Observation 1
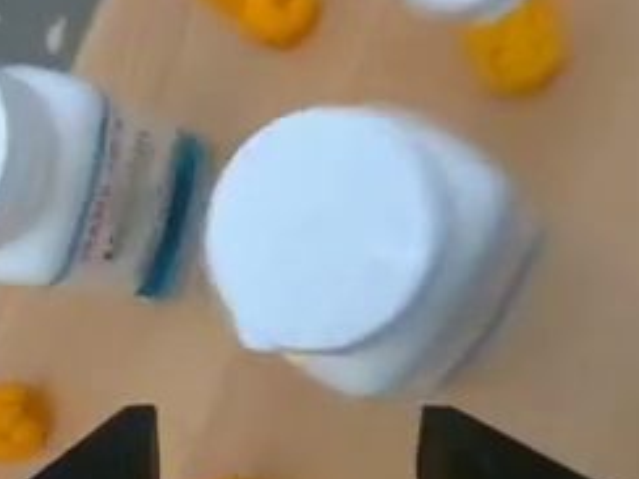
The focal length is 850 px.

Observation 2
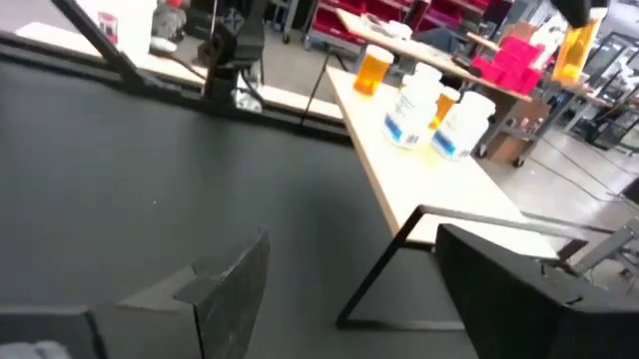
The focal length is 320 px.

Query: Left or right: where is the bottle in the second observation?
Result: right
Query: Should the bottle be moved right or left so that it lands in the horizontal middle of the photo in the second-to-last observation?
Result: right
